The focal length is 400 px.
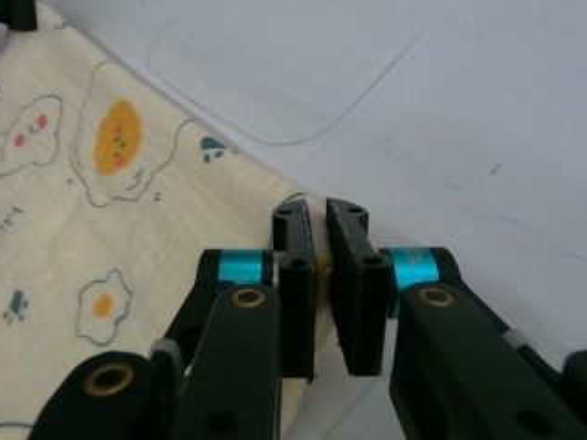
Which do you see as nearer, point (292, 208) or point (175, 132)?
point (292, 208)

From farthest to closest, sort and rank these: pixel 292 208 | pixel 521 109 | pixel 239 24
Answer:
1. pixel 239 24
2. pixel 521 109
3. pixel 292 208

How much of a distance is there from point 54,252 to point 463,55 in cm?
19.5

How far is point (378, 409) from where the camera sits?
0.362 ft

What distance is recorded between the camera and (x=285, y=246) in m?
0.096

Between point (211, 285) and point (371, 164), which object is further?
point (371, 164)

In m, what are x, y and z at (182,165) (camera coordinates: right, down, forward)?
(-0.048, -0.023, 0.170)

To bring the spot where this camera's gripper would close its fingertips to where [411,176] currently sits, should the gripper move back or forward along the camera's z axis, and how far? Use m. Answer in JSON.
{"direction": "forward", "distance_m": 0.026}

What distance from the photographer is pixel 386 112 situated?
154mm

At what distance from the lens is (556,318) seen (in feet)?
0.352

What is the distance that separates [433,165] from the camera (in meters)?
0.138

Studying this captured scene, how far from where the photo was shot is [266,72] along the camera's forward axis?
0.186 metres

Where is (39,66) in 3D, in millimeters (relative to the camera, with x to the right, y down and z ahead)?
(-161, -97, 243)

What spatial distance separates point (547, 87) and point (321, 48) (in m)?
0.091

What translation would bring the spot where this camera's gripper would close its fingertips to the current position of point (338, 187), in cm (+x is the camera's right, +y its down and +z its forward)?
(1.3, -1.8, 3.3)

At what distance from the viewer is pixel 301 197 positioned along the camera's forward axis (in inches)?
5.13

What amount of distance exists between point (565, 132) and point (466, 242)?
0.048m

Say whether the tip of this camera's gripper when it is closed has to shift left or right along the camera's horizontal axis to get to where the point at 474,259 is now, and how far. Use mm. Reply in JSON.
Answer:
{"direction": "right", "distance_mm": 50}

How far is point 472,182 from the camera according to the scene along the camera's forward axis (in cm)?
13.1

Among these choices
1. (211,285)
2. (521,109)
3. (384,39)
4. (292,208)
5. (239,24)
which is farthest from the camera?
(239,24)

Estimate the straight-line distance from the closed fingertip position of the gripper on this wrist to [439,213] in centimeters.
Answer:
4.7

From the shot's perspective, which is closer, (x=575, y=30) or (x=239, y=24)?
(x=575, y=30)

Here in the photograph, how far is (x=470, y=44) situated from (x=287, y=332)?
0.450 ft

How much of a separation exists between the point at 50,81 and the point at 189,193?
147 mm

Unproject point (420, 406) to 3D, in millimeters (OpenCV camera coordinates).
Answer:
(21, 31, 66)

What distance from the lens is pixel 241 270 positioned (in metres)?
0.083

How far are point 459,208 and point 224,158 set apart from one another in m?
0.088
